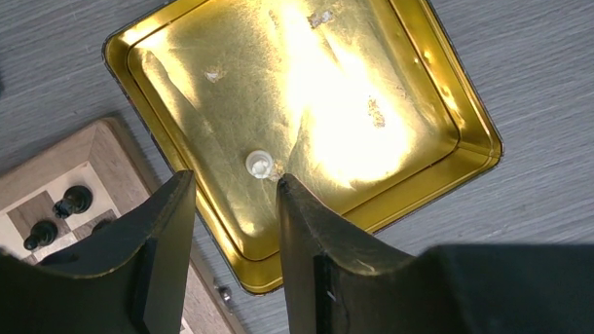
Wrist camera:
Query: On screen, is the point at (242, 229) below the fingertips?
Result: Yes.
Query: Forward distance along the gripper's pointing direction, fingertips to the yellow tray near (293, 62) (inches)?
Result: Still 5.1 in.
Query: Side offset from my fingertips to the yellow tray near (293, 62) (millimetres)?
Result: 38 mm to the right, more or less.
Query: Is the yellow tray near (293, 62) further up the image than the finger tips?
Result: Yes.
